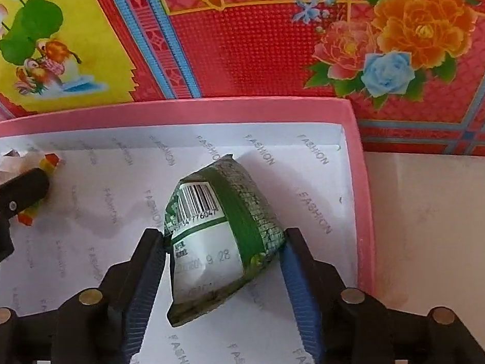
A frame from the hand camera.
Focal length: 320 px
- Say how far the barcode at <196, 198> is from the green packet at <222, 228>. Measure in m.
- 0.014 m
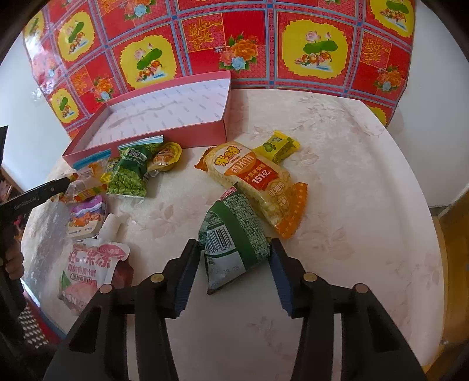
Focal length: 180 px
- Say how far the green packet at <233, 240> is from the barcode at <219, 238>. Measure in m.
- 0.009 m
